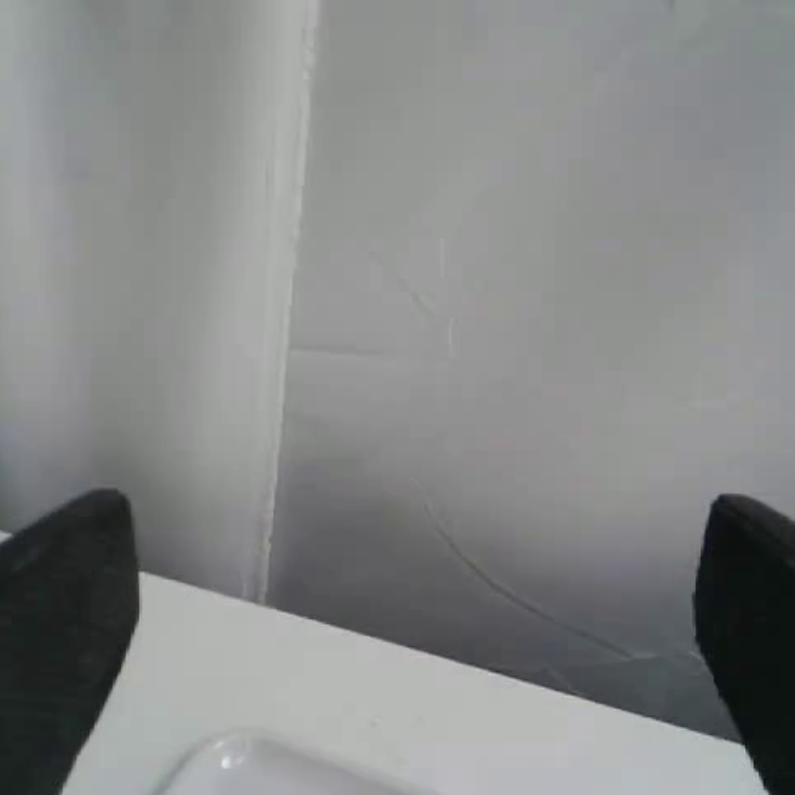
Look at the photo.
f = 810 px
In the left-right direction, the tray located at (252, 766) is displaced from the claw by 84 mm left.
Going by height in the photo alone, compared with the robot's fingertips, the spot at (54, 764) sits lower.
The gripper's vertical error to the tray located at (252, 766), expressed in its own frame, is 293 mm down.
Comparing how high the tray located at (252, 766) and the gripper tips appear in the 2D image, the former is lower.
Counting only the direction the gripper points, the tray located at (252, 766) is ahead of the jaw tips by 248 mm.
